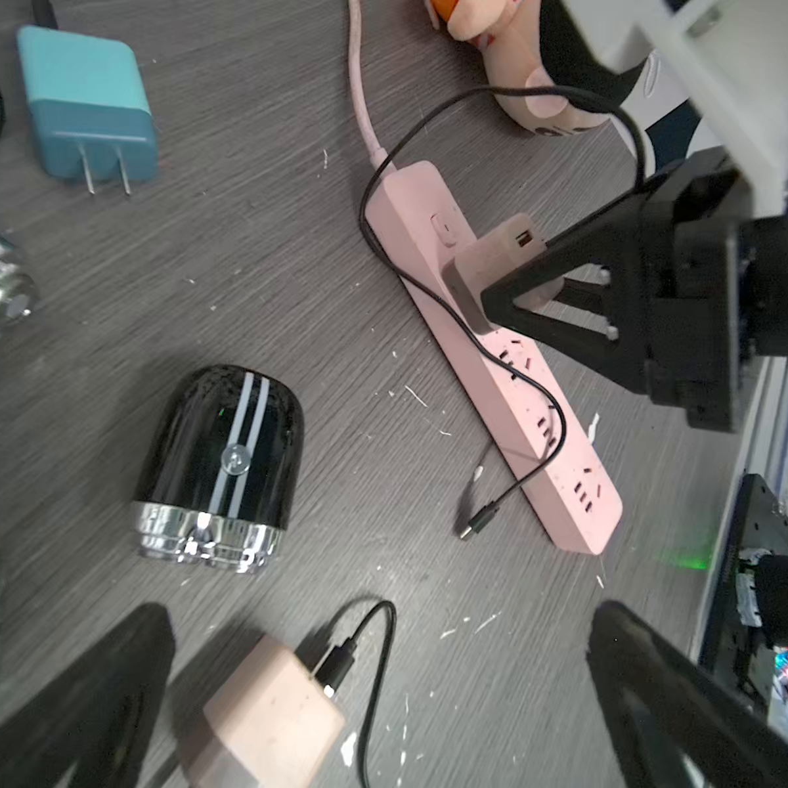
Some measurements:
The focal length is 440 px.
| tool tip to the pink power strip at (415, 217) (cm) | 20.0 |
| forward distance from fingertips along the gripper's axis to the beige adapter at (266, 734) (cm) | 1.9 |
| fingertips to the small plug at (82, 77) (cm) | 20.7 |
| sideways offset of the beige adapter at (266, 734) from fingertips (cm; use signs: + is right) | -3.6 |
